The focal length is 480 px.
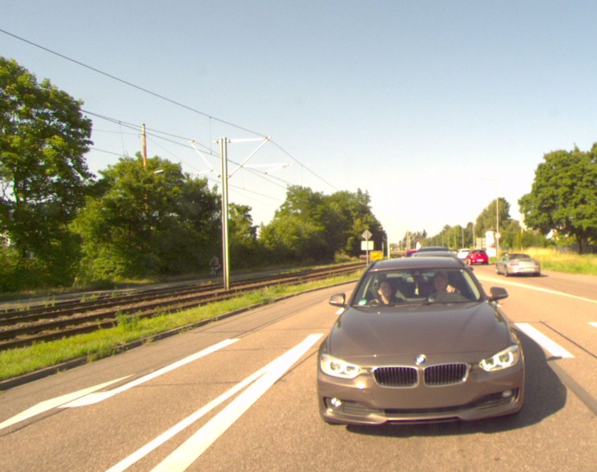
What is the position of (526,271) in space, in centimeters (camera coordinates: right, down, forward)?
(1115, 173, 2121)

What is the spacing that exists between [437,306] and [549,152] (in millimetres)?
65599

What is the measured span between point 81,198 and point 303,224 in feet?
118

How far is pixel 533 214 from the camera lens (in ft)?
185

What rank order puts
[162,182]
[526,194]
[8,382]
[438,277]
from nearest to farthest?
[438,277], [8,382], [162,182], [526,194]

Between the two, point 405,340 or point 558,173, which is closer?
point 405,340

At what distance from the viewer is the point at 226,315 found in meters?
13.8

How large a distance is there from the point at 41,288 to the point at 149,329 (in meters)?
19.7

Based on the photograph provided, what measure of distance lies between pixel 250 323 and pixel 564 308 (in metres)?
8.16

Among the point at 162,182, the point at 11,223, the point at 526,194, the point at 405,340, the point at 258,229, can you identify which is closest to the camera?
the point at 405,340

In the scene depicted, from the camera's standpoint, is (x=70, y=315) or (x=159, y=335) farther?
(x=70, y=315)

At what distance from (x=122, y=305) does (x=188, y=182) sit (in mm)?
22060

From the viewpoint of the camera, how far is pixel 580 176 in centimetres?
5097

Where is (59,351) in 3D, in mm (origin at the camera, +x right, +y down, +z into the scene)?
(-3952, 2079, 9879)

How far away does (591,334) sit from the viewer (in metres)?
7.74

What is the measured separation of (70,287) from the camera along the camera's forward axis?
3058 centimetres

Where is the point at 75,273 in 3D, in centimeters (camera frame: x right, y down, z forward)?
(-1159, 220, 3100)

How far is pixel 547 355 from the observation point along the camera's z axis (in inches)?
256

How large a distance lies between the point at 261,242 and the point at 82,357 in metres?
46.2

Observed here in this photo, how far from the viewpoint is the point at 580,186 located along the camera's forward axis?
51063mm

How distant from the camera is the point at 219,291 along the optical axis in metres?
25.3

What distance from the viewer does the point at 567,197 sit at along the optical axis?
5276 centimetres

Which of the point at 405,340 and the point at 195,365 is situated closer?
the point at 405,340
